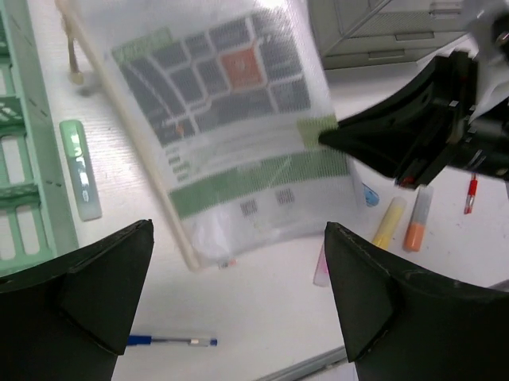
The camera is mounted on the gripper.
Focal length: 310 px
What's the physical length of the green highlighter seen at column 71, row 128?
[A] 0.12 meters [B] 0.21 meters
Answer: [A]
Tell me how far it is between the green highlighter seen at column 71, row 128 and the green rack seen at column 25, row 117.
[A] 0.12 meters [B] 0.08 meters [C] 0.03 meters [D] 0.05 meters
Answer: [B]
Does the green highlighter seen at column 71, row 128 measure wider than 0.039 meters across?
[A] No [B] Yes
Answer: [A]
